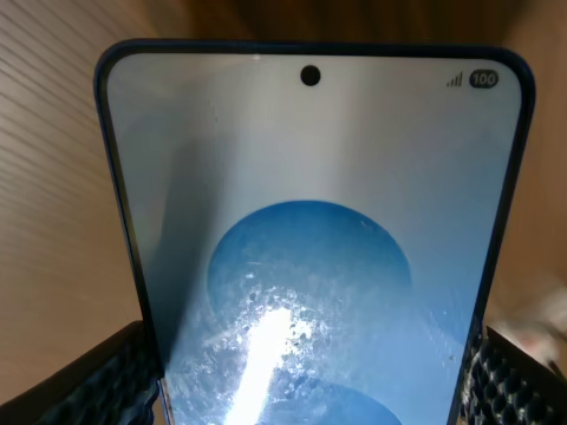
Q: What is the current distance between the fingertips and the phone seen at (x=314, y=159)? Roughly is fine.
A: Roughly 5cm.
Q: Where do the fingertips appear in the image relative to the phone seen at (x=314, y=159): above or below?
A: Below.
